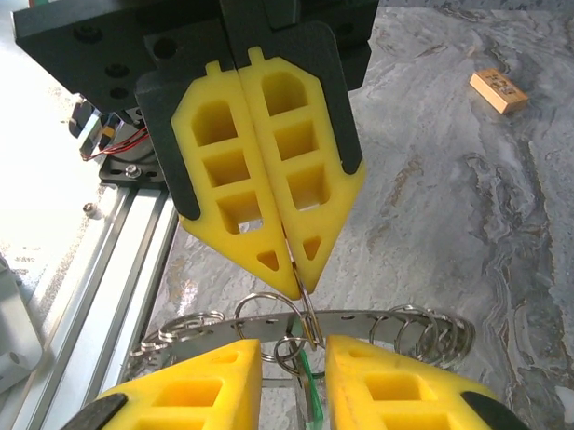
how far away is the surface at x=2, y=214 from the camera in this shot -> 32.9 centimeters.
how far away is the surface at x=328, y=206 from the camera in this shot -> 9.6 centimeters.
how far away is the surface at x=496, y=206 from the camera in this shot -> 32.4 centimeters.
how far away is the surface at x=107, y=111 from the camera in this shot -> 12.1 centimeters.
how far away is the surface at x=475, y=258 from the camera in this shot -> 29.5 centimeters.
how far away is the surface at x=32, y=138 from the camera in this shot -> 38.6 centimeters.
